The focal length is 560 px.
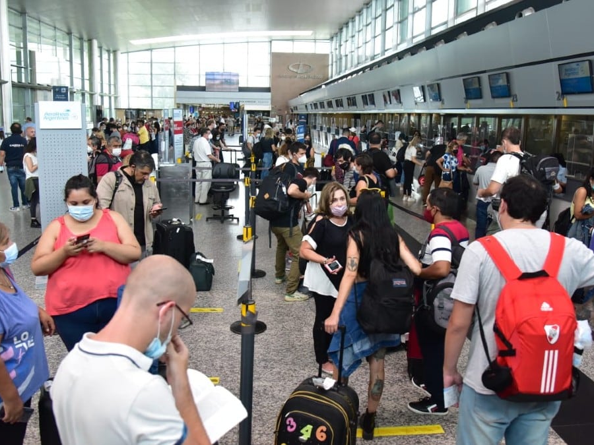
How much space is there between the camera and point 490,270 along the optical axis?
2371 mm

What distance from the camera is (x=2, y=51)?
105 feet

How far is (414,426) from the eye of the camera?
3906mm

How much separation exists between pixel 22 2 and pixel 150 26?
12.4m

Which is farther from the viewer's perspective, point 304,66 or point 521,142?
point 304,66

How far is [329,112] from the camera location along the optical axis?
36379 millimetres

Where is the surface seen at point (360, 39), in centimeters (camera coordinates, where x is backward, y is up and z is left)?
(-3822, 1245, -432)

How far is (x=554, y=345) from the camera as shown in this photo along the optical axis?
2190 millimetres

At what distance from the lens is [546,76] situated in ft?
30.0

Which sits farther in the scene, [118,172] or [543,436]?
[118,172]

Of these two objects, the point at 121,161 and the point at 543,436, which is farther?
the point at 121,161

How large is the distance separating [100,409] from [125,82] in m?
62.9

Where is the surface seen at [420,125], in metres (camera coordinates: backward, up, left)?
(-20.14, 3.47, -4.41)

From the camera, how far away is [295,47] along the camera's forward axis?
5535cm

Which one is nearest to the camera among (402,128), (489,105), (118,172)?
(118,172)

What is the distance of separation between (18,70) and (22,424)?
4014cm

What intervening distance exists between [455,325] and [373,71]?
2028cm

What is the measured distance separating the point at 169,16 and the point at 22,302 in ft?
144

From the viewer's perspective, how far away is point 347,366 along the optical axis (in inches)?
144

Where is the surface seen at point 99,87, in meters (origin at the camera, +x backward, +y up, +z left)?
(-53.76, 12.82, 18.73)

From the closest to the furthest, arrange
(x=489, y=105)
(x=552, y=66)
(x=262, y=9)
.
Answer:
(x=552, y=66), (x=489, y=105), (x=262, y=9)

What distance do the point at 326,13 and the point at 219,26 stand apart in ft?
39.0

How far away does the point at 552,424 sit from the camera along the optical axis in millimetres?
3953
